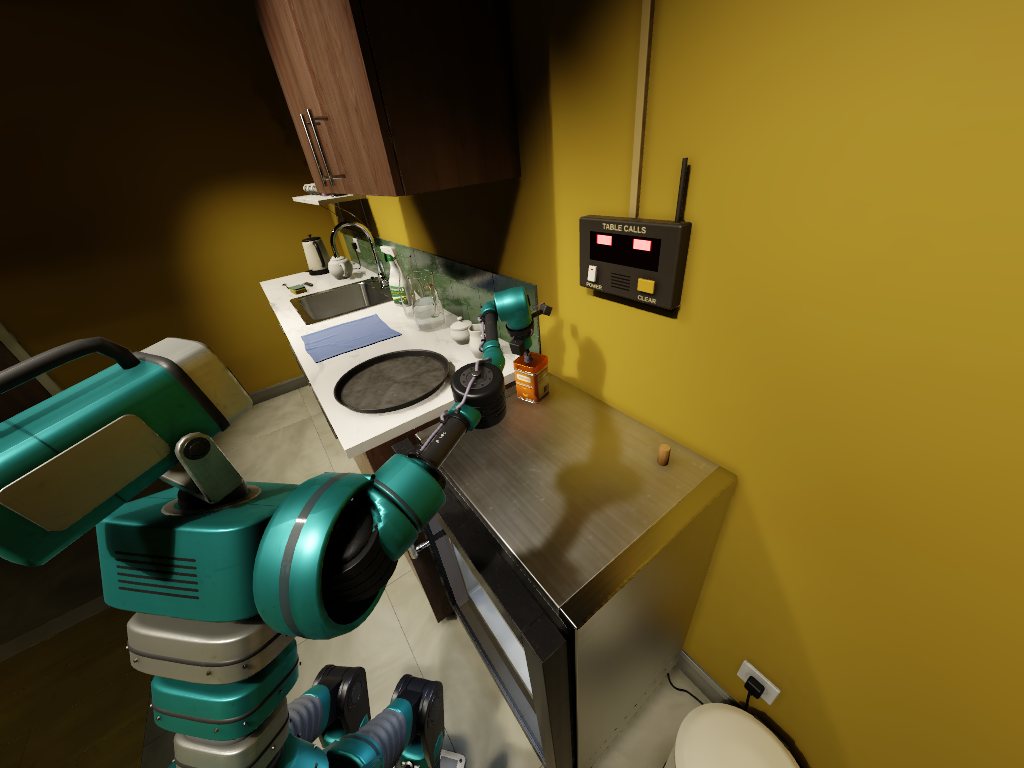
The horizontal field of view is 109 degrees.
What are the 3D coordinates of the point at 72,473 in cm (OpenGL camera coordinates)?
(-39.8, -8.1, -33.1)

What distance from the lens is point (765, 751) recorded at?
2.482ft

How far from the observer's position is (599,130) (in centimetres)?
69.8

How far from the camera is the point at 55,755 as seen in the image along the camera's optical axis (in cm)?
117.4

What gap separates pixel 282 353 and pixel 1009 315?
3.42 m

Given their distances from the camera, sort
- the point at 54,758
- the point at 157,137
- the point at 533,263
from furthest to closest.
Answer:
the point at 157,137 → the point at 54,758 → the point at 533,263

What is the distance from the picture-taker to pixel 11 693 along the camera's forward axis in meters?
1.34

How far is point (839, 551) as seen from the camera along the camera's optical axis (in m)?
0.64

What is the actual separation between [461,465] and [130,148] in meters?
2.78

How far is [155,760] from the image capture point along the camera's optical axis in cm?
113.8

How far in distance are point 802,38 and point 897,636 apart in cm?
90.7

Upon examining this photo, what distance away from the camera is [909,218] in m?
0.42

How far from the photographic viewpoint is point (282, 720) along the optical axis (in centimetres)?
51.9

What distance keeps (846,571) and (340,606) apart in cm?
82.8

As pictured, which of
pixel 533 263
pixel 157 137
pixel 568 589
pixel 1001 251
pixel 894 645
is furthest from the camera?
pixel 157 137

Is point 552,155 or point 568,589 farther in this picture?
point 552,155

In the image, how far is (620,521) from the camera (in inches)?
26.74

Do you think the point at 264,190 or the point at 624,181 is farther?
the point at 264,190

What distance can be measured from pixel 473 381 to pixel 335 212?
2609 millimetres

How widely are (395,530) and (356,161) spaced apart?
34.06 inches

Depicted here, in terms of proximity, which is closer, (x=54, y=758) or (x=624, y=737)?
(x=624, y=737)

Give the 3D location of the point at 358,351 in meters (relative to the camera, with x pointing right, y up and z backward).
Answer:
(-0.570, 0.121, -1.361)

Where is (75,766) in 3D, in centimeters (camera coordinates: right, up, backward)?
(-136.5, -119.6, -114.6)
